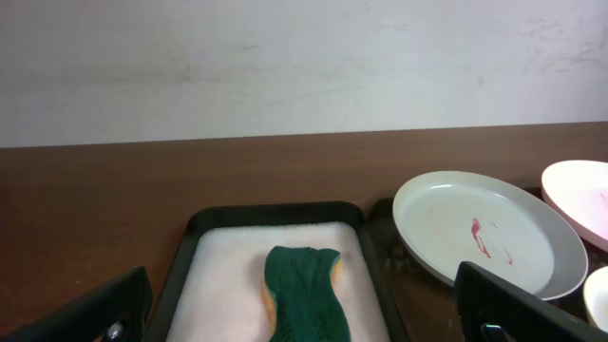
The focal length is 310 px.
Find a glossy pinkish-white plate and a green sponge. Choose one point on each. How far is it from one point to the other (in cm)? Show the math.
Glossy pinkish-white plate: at (575, 179), depth ≈ 41.7 cm
Green sponge: at (302, 269), depth ≈ 27.8 cm
Difference across the image ≈ 38.0 cm
Depth difference = 41.7 − 27.8 = 13.9 cm
Straight-line distance = √(difference across the image² + depth difference²) = √(38.0² + 13.9²) = 40.5 cm
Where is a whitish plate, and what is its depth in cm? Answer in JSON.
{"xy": [469, 218], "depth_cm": 36.2}
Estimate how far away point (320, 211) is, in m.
0.359
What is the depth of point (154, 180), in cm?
47.5
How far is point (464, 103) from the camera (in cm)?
63.4
